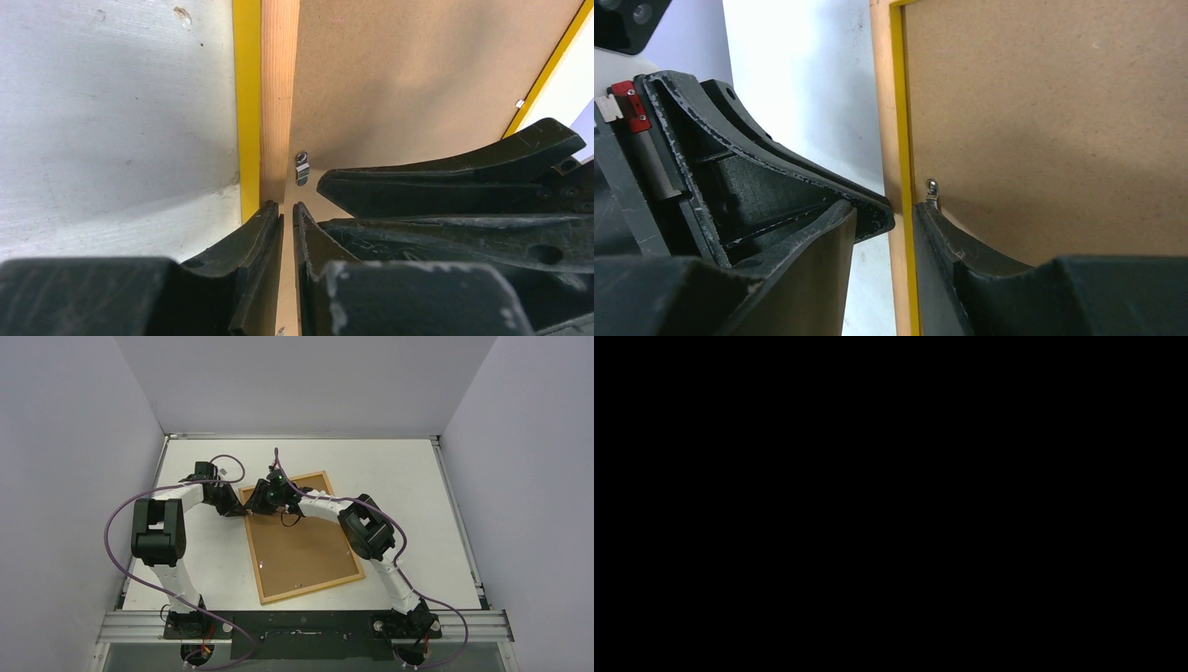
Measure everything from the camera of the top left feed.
Left of the end effector or right of it, where's the board @ 406,77?
1. right
2. left
1. right

Is the rail @ 278,84 less than 1in from where the fingers end?
1. No
2. Yes
1. No

